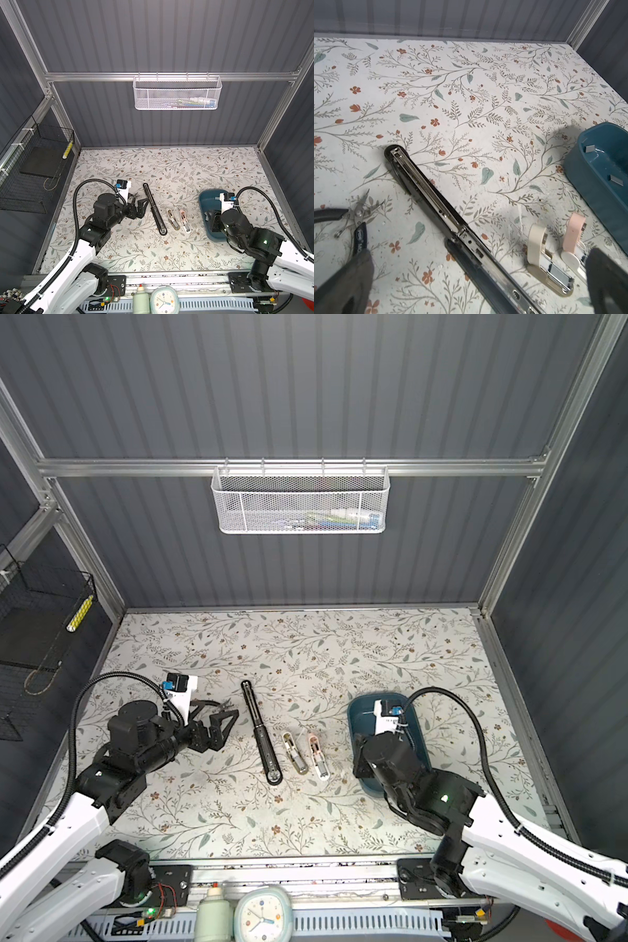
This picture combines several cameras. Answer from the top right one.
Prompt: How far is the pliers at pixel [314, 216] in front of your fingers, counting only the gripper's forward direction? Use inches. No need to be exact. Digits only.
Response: 5

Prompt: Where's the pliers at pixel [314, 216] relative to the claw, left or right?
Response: left

